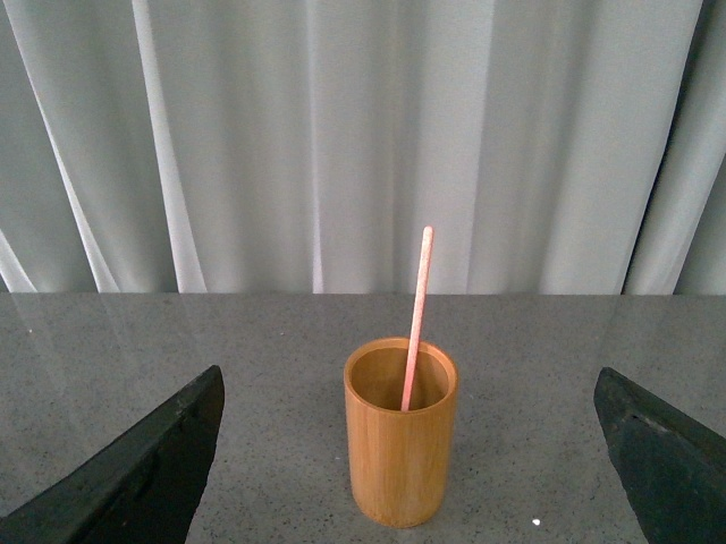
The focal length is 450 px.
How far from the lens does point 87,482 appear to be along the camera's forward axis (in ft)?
0.212

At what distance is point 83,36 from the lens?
20.02 inches

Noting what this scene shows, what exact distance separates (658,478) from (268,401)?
0.443 m

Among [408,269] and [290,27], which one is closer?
[290,27]

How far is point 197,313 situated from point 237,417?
214mm

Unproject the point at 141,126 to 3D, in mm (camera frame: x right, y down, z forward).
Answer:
(-287, -196, 579)

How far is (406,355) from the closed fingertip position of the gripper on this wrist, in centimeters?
26.4

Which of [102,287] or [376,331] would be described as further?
[102,287]

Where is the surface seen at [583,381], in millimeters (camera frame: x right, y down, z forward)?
(248, 117, 506)

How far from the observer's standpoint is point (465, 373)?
1.701ft

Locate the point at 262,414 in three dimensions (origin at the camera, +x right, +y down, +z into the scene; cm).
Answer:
(-10.5, 14.2, 46.8)

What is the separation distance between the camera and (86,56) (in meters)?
0.518

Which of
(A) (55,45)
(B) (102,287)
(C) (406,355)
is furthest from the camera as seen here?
(B) (102,287)

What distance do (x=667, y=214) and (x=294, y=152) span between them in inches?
20.16

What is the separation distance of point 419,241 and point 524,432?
0.295 m

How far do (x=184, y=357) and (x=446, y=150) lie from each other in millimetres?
409

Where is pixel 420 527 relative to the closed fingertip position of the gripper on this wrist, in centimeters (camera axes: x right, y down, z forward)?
(3.8, 17.8, 26.0)

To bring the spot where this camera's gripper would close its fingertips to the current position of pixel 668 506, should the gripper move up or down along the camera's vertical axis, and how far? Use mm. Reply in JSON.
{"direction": "down", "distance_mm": 18}

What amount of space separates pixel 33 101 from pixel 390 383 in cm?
56.3

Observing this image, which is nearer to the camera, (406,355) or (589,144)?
(406,355)

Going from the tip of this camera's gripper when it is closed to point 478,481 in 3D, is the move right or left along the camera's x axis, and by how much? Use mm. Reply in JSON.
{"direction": "right", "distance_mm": 93}

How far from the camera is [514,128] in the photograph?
55.1 cm

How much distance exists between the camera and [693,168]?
569 mm

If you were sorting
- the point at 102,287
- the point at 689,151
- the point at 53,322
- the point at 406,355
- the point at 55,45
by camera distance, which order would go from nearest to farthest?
the point at 406,355
the point at 55,45
the point at 689,151
the point at 53,322
the point at 102,287

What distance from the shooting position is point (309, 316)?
0.620m

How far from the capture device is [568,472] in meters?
0.404

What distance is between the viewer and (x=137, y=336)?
58.6 cm
